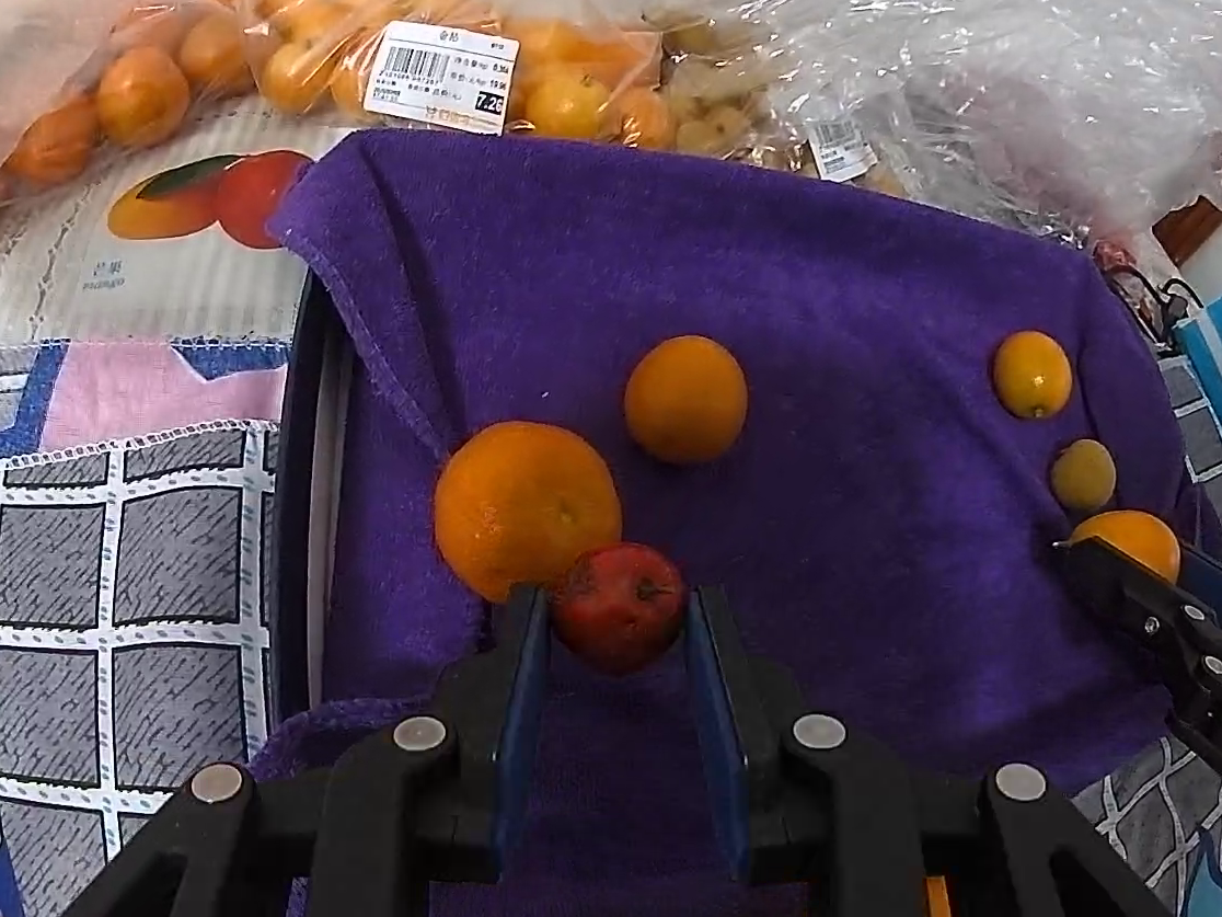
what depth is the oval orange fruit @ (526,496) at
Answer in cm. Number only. 13.2
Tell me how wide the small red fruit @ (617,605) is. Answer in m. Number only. 0.022
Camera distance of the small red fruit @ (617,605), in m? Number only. 0.112
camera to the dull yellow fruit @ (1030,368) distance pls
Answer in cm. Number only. 21.8
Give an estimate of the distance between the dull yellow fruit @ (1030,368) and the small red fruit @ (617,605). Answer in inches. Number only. 7.7
